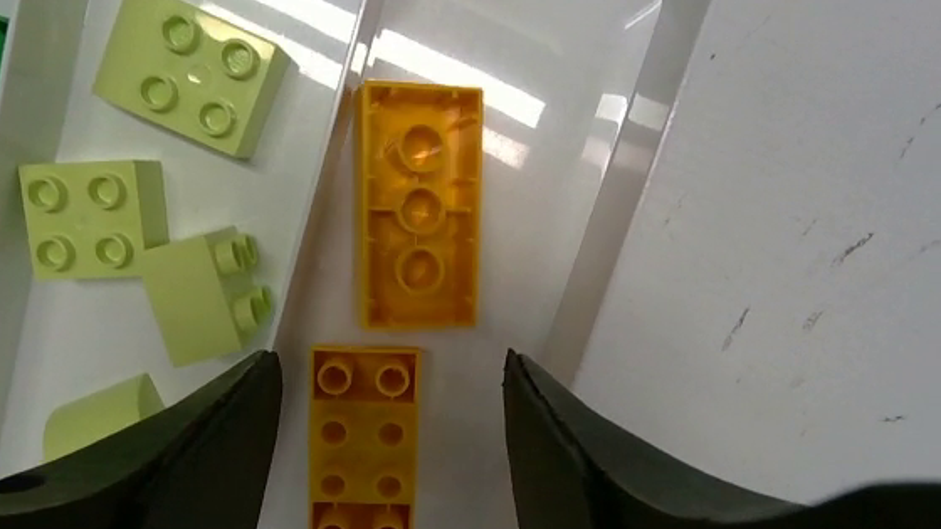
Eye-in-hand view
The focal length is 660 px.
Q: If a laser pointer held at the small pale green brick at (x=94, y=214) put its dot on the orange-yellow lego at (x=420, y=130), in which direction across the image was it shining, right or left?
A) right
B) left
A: A
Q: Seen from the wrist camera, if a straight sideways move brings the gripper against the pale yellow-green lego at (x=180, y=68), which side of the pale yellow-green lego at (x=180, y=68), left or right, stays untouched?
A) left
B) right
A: A
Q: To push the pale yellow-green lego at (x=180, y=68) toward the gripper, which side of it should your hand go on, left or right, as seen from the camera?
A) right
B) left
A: B
